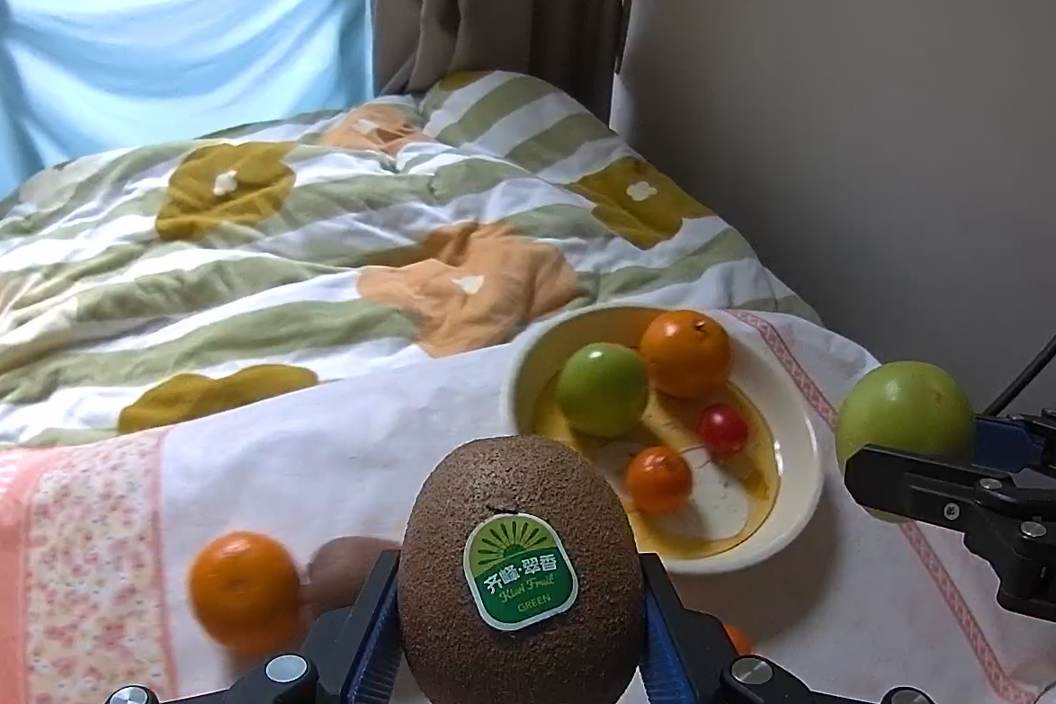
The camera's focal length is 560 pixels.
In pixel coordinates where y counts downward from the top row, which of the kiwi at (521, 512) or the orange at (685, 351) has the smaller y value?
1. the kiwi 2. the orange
2
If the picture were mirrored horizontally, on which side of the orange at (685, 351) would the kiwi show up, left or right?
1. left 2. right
2
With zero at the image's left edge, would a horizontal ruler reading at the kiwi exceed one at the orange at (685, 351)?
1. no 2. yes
1
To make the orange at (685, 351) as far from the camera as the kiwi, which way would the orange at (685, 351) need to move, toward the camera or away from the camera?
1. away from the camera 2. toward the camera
2
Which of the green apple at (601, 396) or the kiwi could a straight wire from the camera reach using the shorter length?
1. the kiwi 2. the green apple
1
